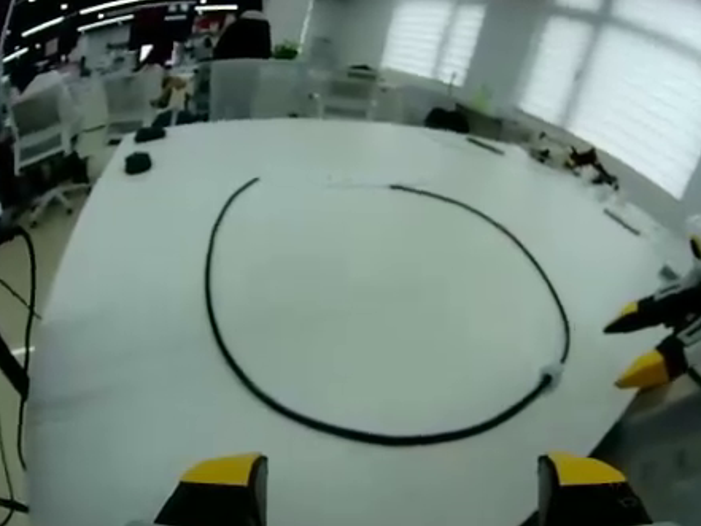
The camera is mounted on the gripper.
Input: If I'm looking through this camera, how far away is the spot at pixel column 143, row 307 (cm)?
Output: 30.9 cm
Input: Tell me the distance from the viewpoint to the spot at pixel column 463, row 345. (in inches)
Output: 13.1 in
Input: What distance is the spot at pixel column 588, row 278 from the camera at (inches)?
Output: 20.5 in
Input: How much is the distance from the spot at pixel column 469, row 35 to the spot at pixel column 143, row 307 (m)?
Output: 3.606 m
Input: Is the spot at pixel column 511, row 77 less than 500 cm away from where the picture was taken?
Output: yes
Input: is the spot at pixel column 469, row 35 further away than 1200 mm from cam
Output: yes
